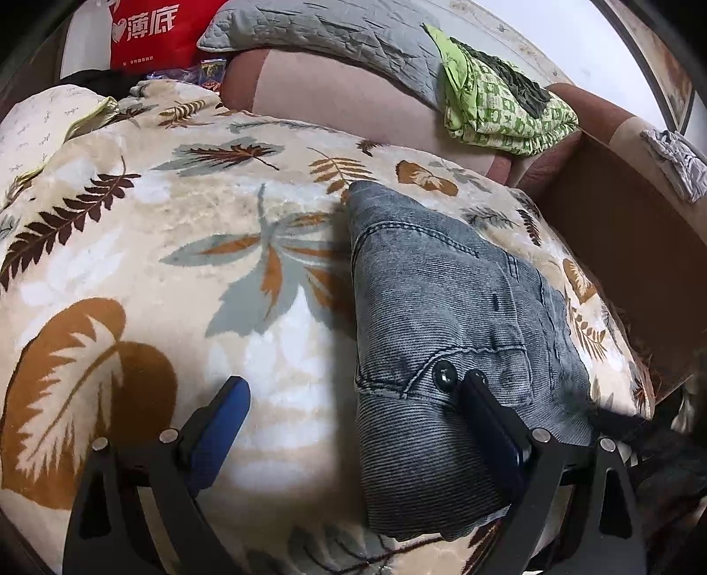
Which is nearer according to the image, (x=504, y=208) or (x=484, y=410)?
(x=484, y=410)

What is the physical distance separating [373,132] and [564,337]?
56.4 centimetres

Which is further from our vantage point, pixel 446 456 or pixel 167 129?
pixel 167 129

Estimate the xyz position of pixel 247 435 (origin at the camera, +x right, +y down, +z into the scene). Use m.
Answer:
(-0.047, 0.058, 0.104)

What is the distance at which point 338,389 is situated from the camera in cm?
13.5

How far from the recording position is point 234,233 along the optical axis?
7.21 inches

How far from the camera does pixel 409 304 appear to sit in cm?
12.5

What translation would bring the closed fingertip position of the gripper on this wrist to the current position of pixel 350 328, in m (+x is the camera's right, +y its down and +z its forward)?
(-0.001, -0.020, 0.035)

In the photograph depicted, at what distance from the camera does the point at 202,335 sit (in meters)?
0.126

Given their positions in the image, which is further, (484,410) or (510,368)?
(510,368)

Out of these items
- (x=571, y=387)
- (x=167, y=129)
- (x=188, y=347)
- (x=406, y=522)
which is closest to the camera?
(x=406, y=522)

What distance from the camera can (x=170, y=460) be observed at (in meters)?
0.055

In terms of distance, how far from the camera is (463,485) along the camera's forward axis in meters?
0.075

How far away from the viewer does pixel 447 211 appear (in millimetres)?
340

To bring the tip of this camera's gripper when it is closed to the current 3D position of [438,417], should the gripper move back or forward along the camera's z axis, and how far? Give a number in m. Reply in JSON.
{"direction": "back", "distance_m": 0.034}

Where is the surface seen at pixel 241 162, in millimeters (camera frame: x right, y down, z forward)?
(-123, -157, 255)

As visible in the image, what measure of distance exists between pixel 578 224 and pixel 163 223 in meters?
0.896

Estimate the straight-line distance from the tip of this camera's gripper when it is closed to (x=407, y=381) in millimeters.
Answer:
35

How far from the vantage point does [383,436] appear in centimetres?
9.6

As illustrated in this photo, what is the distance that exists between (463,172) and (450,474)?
0.641 metres

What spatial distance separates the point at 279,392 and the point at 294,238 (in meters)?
0.122

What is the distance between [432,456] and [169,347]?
0.130 metres

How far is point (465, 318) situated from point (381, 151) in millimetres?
422

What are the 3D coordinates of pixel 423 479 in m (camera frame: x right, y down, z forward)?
(0.026, 0.064, 0.081)

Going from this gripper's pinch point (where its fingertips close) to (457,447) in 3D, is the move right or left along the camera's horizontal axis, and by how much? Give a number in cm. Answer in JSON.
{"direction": "right", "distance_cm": 4.0}

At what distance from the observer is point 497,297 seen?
0.485 feet

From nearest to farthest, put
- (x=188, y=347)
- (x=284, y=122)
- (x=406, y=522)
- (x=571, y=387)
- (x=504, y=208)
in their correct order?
(x=406, y=522) → (x=188, y=347) → (x=571, y=387) → (x=284, y=122) → (x=504, y=208)
